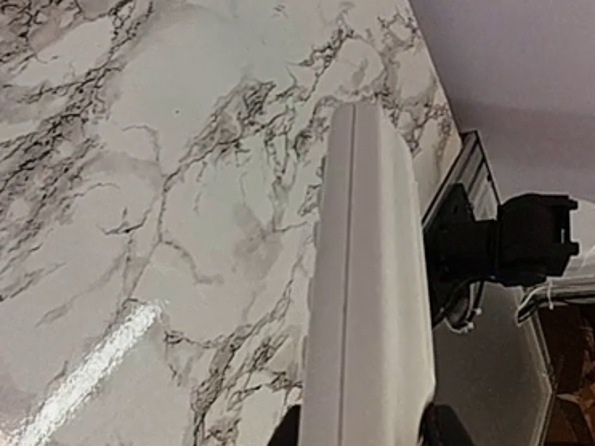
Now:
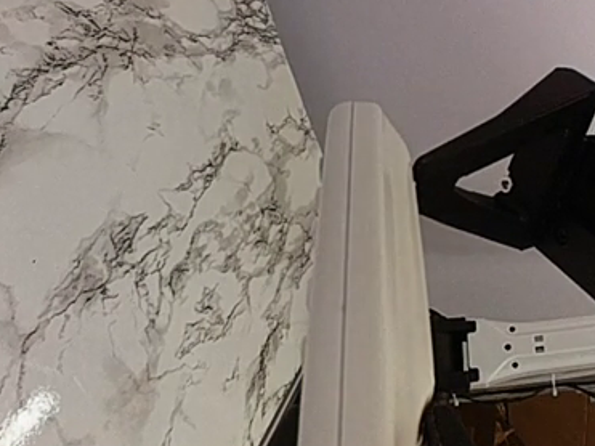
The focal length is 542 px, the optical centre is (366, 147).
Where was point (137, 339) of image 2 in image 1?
[265, 192]
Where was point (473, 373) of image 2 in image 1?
[574, 246]
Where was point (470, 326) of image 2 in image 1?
[572, 204]
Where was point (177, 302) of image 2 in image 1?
[301, 164]
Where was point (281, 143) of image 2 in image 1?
[391, 37]
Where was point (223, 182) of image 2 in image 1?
[341, 63]
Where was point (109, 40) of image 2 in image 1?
out of view
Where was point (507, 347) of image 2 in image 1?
out of view
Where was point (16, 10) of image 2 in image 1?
out of view
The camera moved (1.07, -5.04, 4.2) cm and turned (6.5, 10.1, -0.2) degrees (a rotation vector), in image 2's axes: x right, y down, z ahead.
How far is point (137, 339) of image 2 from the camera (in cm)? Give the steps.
Same point in image 1: (265, 192)
Lens distortion: too large to triangulate
Estimated depth ≈ 31.4 cm
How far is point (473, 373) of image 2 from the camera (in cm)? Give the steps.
Same point in image 1: (574, 246)
Lens distortion: too large to triangulate
Estimated depth ≈ 44.8 cm
